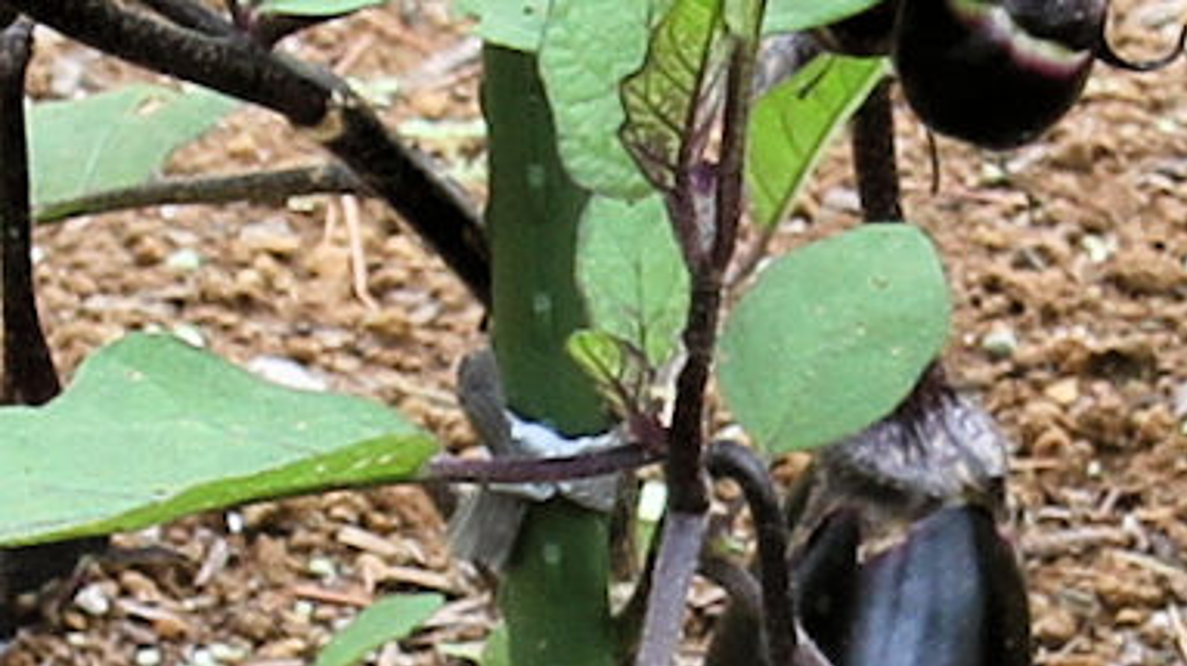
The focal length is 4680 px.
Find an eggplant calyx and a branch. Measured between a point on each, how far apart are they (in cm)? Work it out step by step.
Eggplant calyx: at (925, 456), depth ≈ 118.4 cm
Branch: at (711, 286), depth ≈ 85.5 cm
Difference in the image plane ≈ 5.7 cm
Depth difference = 118.4 - 85.5 = 32.9 cm
Straight-line distance = √(difference in the image plane² + depth difference²) = √(5.7² + 32.9²) = 33.4 cm
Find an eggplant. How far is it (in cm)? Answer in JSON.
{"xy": [891, 639], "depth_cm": 117.0}
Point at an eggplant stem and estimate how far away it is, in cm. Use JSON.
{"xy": [785, 661], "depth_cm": 95.4}
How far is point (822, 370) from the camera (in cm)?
98.8
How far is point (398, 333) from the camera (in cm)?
157.7
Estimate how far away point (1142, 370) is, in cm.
154.2
